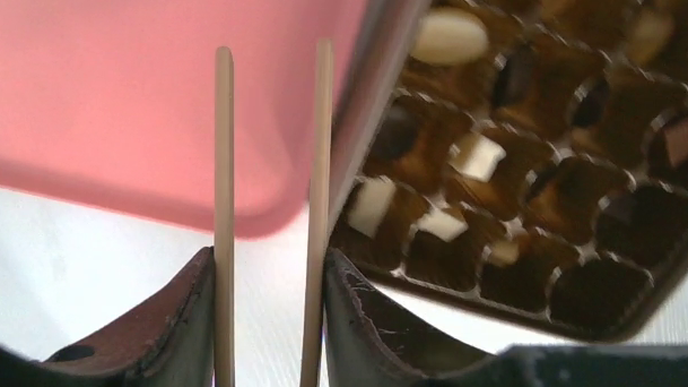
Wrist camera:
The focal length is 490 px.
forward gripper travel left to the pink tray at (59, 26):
5.5 inches
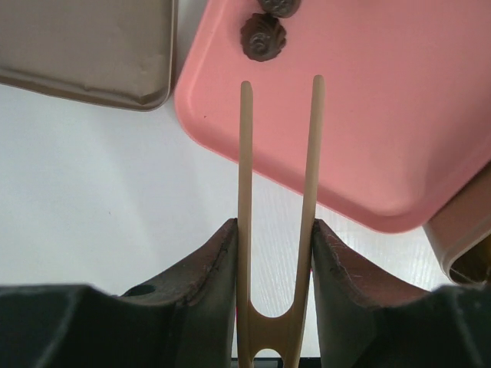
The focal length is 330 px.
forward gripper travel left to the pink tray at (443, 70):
4.6 inches
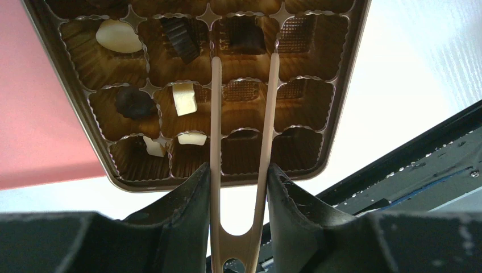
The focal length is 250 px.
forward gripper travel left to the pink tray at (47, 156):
2.4 inches
